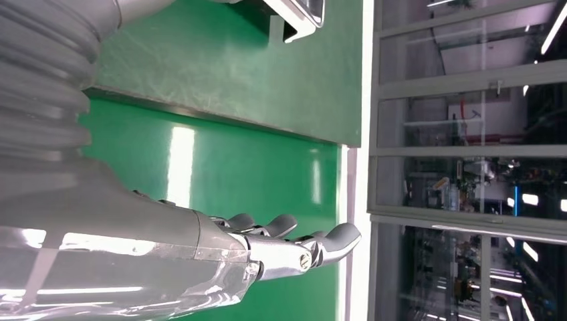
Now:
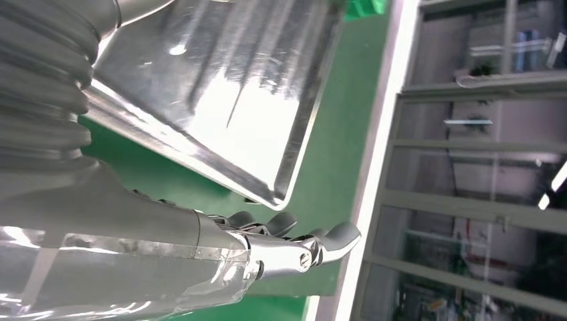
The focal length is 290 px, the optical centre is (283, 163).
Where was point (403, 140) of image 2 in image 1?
[388, 30]
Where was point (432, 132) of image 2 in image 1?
[415, 17]
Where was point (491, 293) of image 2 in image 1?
[490, 154]
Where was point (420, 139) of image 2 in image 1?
[406, 25]
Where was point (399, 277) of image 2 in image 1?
[404, 165]
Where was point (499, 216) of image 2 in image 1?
[491, 82]
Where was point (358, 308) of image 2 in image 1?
[372, 198]
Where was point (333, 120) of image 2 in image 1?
out of view
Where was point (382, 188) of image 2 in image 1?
[376, 84]
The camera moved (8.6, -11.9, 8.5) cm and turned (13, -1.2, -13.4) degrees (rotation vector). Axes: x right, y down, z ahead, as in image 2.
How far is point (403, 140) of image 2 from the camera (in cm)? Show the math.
Match in image 1: (388, 30)
Lens distortion: small
With the camera's turn undone = (388, 30) rotated by (-13, 1.2, 13.4) degrees = (407, 128)
Shift in y = 128 - 140 = -12 px
Pixels from centre = 128 - 163 = -35 px
Depth = (focal length * move down - pixels from centre * move ahead) / shift = (290 * (-11.9) - (-35) * 8.5) / (-12) = (-3451 - (-297.5)) / (-12) = -3153.5 / (-12) = 262.8 cm
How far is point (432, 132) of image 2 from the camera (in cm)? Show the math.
Match in image 1: (415, 17)
Lens distortion: small
With the camera's turn undone = (415, 17) rotated by (-13, 1.2, 13.4) degrees = (434, 123)
Shift in y = 123 - 132 = -9 px, too small to triangulate
Depth ~ 254.4 cm
